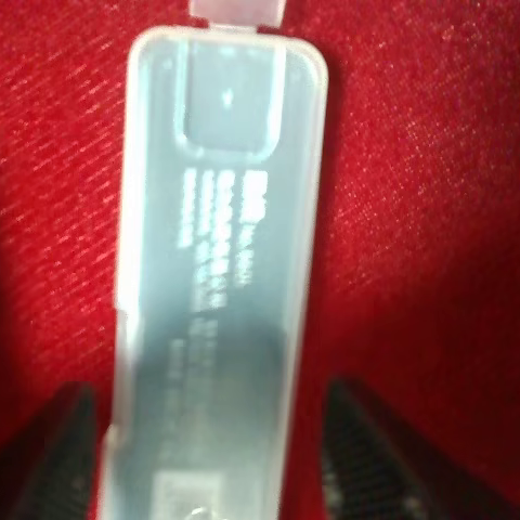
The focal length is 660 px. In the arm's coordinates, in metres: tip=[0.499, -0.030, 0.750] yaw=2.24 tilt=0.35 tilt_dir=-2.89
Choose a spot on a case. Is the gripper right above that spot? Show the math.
Case: pixel (216, 271)
Spot straight below the gripper: (206, 421)
Error right in the image ~ 0.002 m
Error up in the image ~ 0.029 m
Image right, in the arm's axes = (cos(yaw), sin(yaw)) = (cos(2.24), sin(2.24)) = (-0.620, 0.784)
Image up, in the arm's axes = (-sin(yaw), cos(yaw)) = (-0.784, -0.620)
Move = error right * image right + error up * image up = 0.002 * (-0.620, 0.784) + 0.029 * (-0.784, -0.620) = (-0.024, -0.016) m
Goal = tip + move = (0.499, -0.030) + (-0.024, -0.016) = (0.475, -0.046) m
Length of the move = sqrt((-0.024)**2 + (-0.016)**2) = 0.029 m
Lined up (within 0.02 m)? 0.029 >= 0.02, so no
